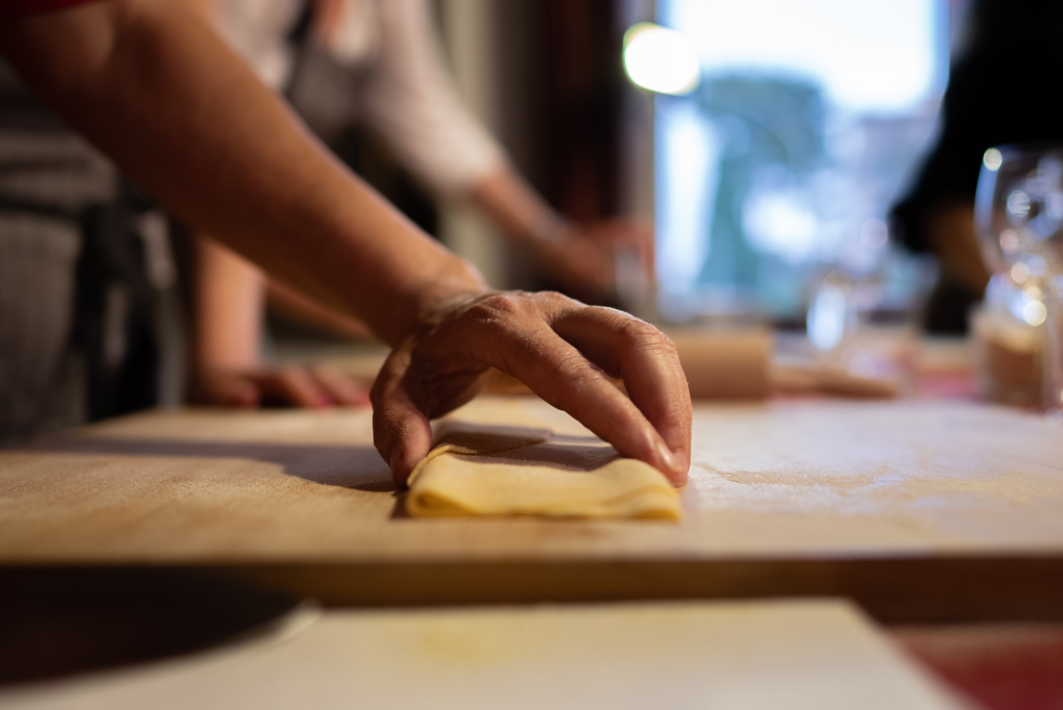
Operator: Depth reading at the folded pasta dough at (533, 477)? Tell me briefly.
Robot: Estimated at 16.6 in.
Operator: Estimate the distance from the camera to the spot at pixel (1038, 605). Tell me briefly.
Robot: Depth: 14.2 in.
Operator: Quick check: how far is the spot at pixel (913, 578) from the folded pasta dough at (533, 477)? Tell me briefly.
Robot: Around 5.9 in.
Operator: Say the depth of the spot at pixel (913, 578). Tell me briefly.
Robot: Close to 14.1 in.
Operator: distance from the spot at pixel (261, 242) to the spot at pixel (1038, 605)? Tell me briefly.
Robot: Roughly 16.2 in.
Operator: What's the camera depth reading for the spot at pixel (176, 125)? Tell me briefly.
Robot: The depth is 21.4 in.
